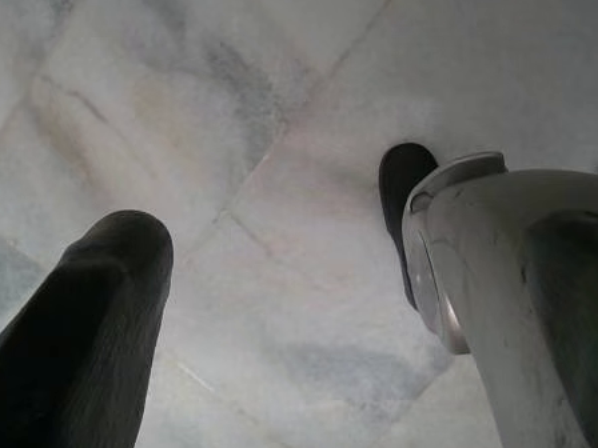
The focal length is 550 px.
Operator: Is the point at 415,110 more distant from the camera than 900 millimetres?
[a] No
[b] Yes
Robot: a
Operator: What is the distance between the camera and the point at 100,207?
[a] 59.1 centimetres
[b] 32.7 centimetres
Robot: a
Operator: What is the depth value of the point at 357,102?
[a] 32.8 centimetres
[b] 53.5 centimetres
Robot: b
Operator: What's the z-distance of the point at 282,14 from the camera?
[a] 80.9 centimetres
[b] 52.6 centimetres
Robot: b
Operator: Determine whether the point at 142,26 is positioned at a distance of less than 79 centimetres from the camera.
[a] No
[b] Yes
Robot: b
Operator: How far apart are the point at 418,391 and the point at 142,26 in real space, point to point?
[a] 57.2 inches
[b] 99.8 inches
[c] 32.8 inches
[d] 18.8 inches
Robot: d
